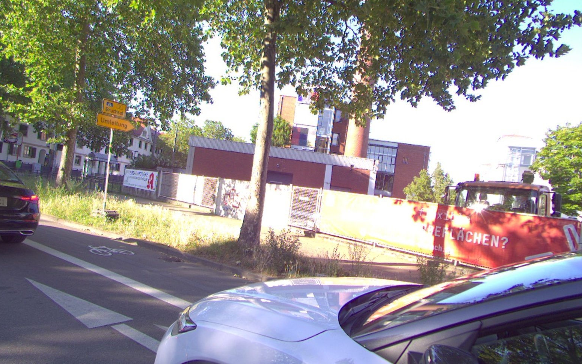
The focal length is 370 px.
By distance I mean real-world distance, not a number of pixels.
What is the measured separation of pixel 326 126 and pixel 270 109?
56278 mm

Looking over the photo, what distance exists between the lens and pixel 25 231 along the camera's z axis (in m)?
5.92

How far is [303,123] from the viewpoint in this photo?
5479cm

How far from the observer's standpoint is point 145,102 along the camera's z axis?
20.9m

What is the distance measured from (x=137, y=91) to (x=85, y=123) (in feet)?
13.2

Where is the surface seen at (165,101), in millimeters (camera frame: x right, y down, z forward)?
(-6696, -4077, 19633)

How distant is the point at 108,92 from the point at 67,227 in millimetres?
46508

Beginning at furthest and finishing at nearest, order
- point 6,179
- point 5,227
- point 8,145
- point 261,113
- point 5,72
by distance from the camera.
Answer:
point 8,145 > point 5,72 > point 261,113 > point 6,179 > point 5,227

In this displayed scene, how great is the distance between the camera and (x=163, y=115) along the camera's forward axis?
18898 mm

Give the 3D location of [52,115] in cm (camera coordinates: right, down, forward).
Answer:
(-945, -252, 1447)

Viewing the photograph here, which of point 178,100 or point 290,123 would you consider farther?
point 290,123

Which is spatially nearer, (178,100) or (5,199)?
(5,199)

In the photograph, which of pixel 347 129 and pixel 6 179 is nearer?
pixel 6 179

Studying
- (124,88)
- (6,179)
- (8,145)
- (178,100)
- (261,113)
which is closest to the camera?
(6,179)

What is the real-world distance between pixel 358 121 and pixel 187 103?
39.9 ft

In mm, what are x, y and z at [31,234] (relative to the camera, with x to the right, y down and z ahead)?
(-4281, 832, 5968)

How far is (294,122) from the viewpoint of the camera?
5479cm

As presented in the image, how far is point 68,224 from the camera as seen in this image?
9.91m

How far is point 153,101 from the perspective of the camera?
2071cm

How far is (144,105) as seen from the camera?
19.5 m

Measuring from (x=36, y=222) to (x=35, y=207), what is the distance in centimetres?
26

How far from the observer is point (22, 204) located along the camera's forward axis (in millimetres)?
5864

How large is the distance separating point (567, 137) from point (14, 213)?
30543 millimetres
